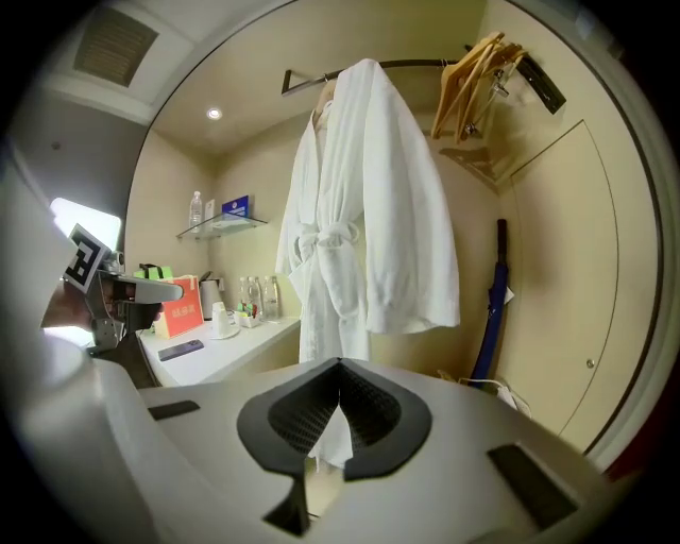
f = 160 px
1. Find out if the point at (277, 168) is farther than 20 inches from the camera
yes
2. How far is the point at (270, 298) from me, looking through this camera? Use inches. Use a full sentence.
The point at (270, 298) sits 30.9 inches from the camera.
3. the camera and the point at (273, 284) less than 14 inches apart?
no
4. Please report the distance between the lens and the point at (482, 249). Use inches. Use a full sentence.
The point at (482, 249) sits 21.9 inches from the camera.
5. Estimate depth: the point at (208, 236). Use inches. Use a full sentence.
The depth of the point at (208, 236) is 32.8 inches.
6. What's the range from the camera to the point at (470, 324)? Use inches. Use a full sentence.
The camera sees the point at (470, 324) at a depth of 22.8 inches.
